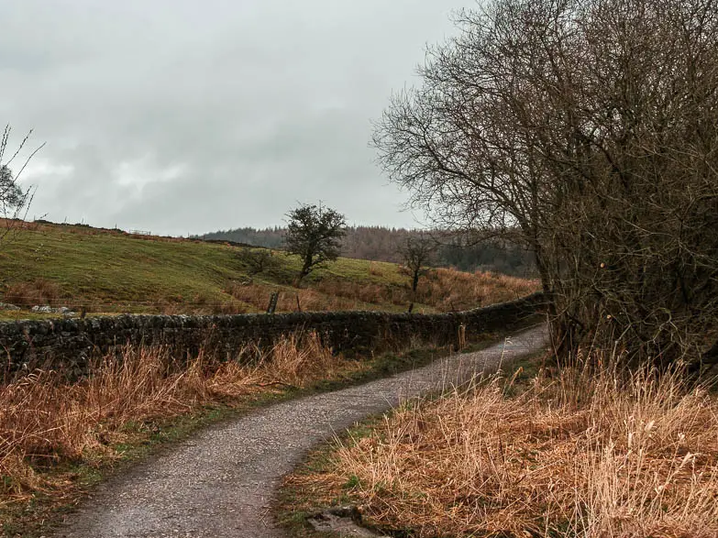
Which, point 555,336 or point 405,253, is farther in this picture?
point 405,253

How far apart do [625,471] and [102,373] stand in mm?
7250

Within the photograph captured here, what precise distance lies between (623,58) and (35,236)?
33.2 meters

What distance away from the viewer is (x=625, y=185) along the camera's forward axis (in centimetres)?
1048

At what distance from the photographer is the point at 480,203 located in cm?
1614

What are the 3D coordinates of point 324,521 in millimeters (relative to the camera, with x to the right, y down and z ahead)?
(-274, 1965, 5620)

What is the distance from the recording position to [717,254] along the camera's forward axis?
31.1ft

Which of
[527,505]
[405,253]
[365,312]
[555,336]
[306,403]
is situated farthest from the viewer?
[405,253]

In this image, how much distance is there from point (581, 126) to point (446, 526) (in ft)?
26.3

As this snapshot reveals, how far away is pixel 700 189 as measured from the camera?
8641mm

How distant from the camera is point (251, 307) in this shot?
95.0 ft

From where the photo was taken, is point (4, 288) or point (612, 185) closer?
point (612, 185)

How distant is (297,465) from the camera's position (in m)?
7.72

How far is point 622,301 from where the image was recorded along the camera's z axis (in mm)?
10071

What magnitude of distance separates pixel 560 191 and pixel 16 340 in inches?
354

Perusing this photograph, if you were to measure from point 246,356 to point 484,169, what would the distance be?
633 centimetres

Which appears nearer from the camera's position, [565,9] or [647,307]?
[647,307]

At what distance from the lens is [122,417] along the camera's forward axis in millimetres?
8988

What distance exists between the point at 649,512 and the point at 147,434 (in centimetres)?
599

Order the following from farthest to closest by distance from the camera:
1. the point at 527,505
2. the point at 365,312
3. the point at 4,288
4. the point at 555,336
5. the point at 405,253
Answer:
1. the point at 405,253
2. the point at 4,288
3. the point at 365,312
4. the point at 555,336
5. the point at 527,505

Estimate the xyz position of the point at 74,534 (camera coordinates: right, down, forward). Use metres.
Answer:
(-2.14, 2.00, 5.34)

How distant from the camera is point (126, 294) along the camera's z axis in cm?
2871

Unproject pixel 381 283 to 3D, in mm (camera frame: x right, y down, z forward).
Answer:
(1410, 944, 46421)
